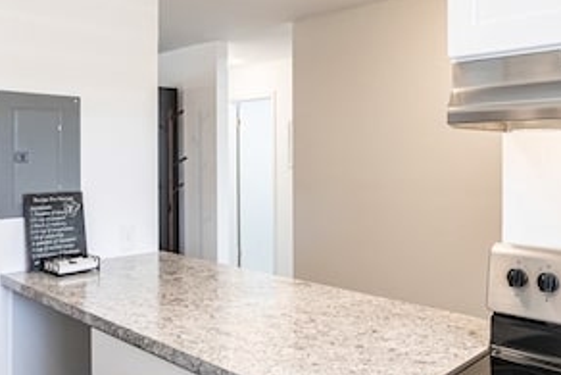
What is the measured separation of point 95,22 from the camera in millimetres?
2741

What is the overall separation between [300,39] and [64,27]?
69.6 inches

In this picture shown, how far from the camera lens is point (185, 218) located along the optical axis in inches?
208

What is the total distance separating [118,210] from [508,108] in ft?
7.24

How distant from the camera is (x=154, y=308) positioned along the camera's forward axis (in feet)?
6.21

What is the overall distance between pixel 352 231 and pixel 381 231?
0.24 m

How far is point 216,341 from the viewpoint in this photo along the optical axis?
155cm

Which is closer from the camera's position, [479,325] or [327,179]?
[479,325]

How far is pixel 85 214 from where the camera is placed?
277 centimetres

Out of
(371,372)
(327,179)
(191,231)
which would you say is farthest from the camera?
(191,231)

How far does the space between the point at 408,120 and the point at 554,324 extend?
214 centimetres

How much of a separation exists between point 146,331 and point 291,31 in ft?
9.98

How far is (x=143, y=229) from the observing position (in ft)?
9.80

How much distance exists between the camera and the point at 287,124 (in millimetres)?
5850

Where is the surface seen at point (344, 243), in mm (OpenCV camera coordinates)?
(438, 365, 3731)

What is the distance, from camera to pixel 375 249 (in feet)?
11.6

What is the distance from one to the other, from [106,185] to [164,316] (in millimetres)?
1240

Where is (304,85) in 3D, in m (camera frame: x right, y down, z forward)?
(0.18, -0.73, 3.95)

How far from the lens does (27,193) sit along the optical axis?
256 centimetres

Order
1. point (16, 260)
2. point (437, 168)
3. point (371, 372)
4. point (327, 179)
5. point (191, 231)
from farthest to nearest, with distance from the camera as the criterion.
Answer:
1. point (191, 231)
2. point (327, 179)
3. point (437, 168)
4. point (16, 260)
5. point (371, 372)

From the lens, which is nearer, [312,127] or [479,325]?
[479,325]

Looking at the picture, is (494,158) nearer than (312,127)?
Yes

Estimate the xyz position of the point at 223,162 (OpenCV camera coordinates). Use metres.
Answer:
(-0.48, -0.23, 4.96)
